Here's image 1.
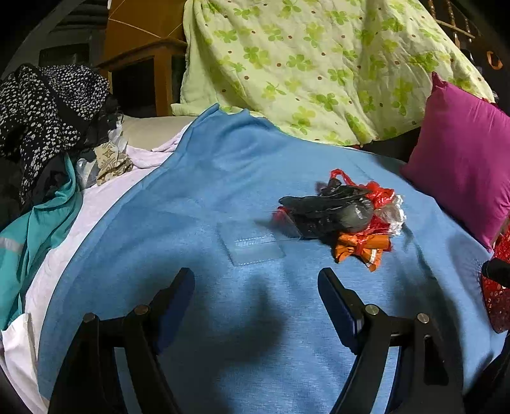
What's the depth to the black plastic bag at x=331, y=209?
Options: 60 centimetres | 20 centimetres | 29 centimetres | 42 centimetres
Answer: 20 centimetres
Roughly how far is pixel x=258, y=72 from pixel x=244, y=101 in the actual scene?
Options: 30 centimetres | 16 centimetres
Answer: 16 centimetres
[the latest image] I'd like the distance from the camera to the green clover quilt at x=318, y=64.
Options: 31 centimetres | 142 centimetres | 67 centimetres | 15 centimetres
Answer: 67 centimetres
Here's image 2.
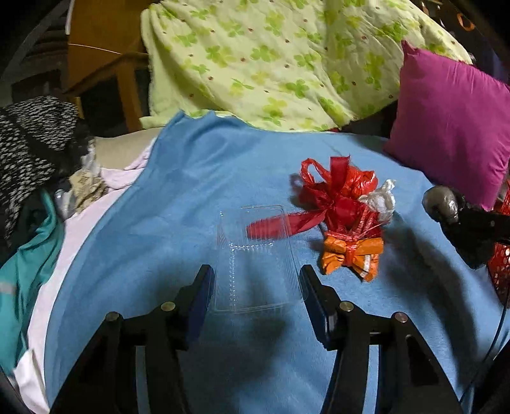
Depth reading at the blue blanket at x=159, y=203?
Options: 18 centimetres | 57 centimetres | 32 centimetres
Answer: 32 centimetres
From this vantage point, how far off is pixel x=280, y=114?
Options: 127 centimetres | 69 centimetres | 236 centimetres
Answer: 69 centimetres
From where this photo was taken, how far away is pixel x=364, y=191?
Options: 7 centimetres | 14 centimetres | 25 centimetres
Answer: 25 centimetres
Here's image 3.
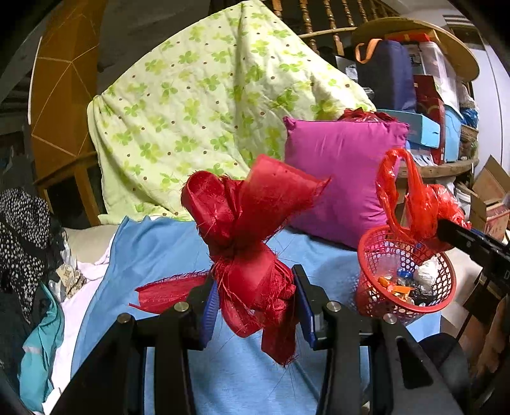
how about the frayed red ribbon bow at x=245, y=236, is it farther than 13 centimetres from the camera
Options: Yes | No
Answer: No
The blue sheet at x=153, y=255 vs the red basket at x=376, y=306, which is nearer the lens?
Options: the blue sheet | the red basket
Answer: the red basket
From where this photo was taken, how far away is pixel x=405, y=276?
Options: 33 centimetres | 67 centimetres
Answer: 33 centimetres
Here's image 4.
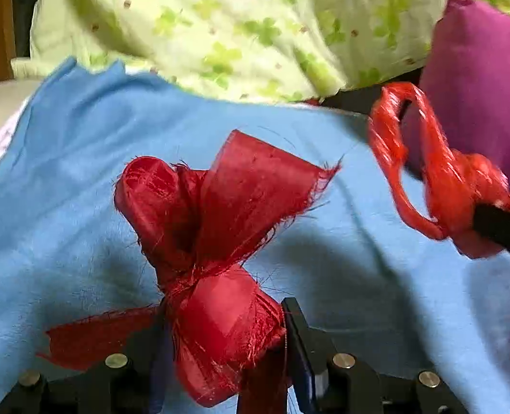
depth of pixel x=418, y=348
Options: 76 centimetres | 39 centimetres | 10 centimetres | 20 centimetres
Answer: 20 centimetres
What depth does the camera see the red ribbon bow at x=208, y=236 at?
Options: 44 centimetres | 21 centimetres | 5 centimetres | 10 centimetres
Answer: 10 centimetres
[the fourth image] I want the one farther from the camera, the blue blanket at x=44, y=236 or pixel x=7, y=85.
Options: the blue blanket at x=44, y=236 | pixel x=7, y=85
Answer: pixel x=7, y=85
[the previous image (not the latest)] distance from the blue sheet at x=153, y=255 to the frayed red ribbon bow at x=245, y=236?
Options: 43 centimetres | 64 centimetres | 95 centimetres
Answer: 64 centimetres
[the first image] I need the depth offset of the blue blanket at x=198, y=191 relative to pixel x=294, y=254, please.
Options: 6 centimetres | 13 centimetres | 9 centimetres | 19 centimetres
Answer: 9 centimetres
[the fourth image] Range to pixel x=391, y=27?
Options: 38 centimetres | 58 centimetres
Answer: 58 centimetres
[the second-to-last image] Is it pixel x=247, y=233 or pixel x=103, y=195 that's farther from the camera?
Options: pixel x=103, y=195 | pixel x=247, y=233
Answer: pixel x=103, y=195
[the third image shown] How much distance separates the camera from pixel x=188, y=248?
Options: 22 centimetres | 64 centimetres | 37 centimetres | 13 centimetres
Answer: 64 centimetres
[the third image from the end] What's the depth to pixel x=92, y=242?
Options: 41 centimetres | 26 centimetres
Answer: 26 centimetres
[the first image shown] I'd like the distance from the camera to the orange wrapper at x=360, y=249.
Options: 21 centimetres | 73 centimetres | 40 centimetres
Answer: 21 centimetres
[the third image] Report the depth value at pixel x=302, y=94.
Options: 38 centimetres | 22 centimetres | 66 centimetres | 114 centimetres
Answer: 66 centimetres
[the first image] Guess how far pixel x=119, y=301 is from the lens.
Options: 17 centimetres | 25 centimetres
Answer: 17 centimetres
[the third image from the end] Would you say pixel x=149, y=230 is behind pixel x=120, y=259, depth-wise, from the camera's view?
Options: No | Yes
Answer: Yes
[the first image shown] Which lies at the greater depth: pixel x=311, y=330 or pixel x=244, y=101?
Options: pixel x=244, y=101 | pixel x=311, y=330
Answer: pixel x=244, y=101
